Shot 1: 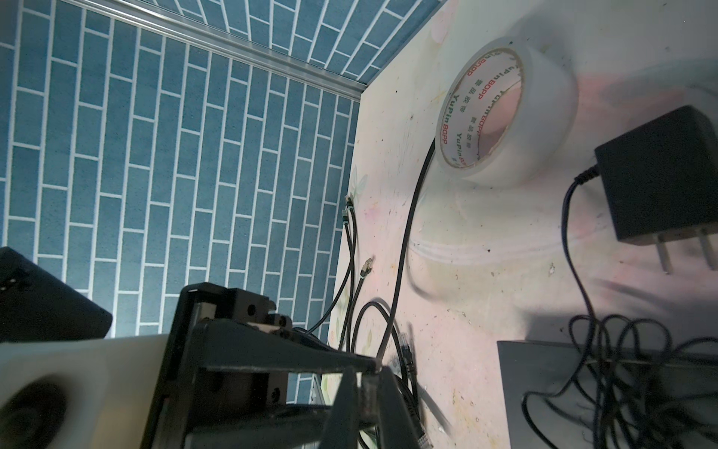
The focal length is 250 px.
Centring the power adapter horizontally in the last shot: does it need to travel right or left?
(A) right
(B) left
B
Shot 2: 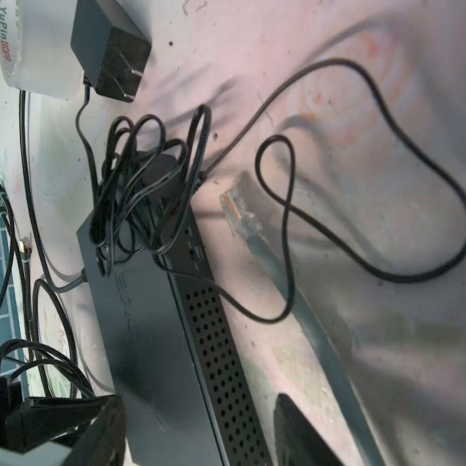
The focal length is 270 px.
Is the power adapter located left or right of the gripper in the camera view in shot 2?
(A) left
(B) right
A
